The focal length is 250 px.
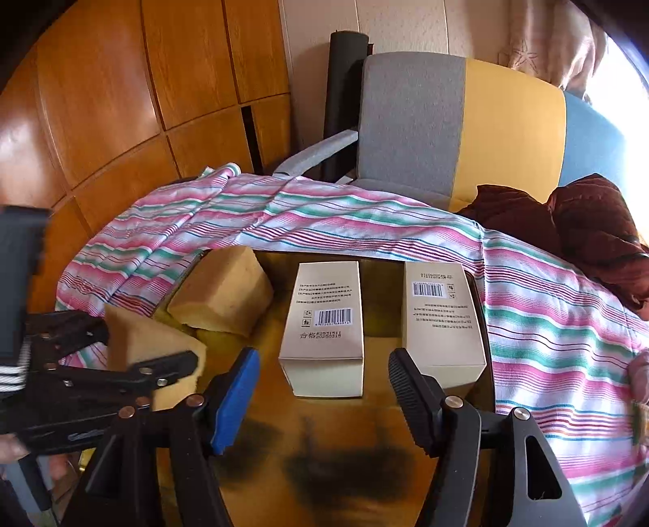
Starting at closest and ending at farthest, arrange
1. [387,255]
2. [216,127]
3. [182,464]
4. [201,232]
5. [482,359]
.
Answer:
[182,464] → [482,359] → [387,255] → [201,232] → [216,127]

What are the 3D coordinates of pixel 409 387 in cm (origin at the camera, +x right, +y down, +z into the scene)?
(3.2, 3.9, 8.5)

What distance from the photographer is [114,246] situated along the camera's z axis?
1.330ft

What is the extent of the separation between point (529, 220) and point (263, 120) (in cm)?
112.6

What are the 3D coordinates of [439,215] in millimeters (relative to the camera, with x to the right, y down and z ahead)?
(171, -102, 330)

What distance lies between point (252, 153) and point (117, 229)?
0.765 metres

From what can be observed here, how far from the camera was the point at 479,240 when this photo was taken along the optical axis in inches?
11.53

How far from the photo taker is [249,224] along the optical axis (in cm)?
36.5

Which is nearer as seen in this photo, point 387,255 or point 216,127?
point 387,255

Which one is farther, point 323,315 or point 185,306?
point 185,306

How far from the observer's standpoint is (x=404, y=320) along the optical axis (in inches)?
6.11

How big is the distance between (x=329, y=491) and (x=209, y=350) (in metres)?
0.169

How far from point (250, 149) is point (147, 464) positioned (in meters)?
1.220

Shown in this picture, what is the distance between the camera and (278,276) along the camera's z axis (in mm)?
248

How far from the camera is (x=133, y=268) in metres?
0.322

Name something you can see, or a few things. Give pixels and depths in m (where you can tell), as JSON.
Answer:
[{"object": "tray", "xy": [345, 466], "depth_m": 0.141}, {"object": "dark brown garment", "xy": [588, 227]}]

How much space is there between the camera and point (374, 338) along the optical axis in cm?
21.3

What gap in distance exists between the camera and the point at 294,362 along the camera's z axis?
14.0 centimetres
